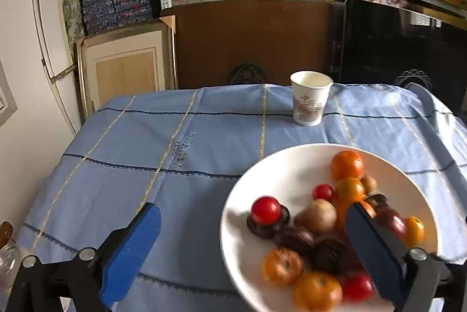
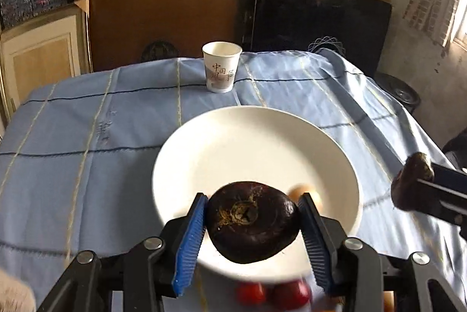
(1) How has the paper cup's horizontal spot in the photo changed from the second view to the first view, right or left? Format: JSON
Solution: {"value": "right"}
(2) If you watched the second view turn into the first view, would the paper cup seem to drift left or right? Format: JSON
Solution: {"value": "right"}
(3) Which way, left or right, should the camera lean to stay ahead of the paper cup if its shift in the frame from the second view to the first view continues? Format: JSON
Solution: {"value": "right"}
